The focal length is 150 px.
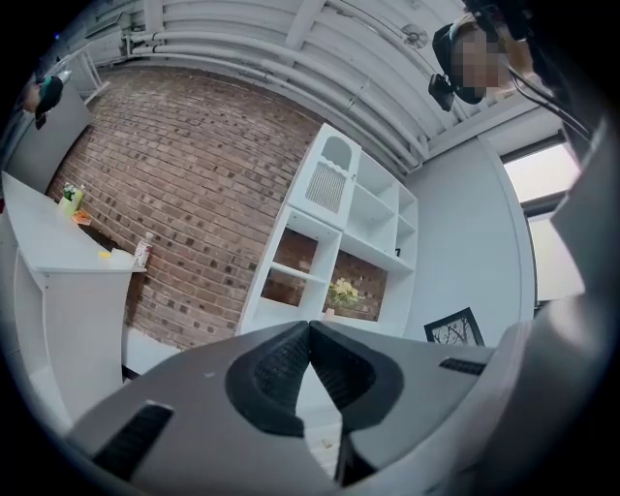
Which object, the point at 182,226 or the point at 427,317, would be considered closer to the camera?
the point at 182,226

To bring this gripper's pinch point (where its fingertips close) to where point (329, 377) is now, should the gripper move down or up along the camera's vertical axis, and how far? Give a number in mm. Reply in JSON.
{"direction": "down", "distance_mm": 37}

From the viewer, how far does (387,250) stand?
0.86m

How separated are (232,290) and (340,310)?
0.73 metres

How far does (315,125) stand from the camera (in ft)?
3.73

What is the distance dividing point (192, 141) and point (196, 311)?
106.3cm

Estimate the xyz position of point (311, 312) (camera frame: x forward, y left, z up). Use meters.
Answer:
(0.635, -0.010, -0.307)

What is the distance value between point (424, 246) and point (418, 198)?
613mm

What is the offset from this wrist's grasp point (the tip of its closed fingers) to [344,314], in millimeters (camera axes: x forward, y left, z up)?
(885, -248, -451)

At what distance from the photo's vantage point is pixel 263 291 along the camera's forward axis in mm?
789

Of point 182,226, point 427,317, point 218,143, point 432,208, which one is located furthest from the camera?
point 432,208

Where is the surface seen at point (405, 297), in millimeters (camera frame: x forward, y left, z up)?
(899, -684, -373)

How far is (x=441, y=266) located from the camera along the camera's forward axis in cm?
100.8

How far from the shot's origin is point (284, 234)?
2.905 feet

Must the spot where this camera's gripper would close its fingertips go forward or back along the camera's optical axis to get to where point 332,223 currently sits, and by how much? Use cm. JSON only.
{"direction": "forward", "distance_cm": 54.5}

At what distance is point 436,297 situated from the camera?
3.131ft

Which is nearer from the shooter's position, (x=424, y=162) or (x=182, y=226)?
(x=182, y=226)

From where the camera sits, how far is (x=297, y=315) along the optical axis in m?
0.74

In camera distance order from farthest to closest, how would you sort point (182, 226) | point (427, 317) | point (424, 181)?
1. point (424, 181)
2. point (427, 317)
3. point (182, 226)

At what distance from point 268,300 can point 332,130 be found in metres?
1.07

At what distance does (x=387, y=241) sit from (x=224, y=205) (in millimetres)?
1027

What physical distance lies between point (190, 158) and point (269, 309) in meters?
1.04

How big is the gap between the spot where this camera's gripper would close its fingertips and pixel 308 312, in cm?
60.8

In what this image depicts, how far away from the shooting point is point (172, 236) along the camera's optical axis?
2.035 ft

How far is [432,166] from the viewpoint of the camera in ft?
4.33

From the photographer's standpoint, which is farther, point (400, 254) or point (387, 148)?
point (387, 148)

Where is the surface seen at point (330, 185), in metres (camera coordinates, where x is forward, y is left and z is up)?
(0.691, -0.106, 0.299)
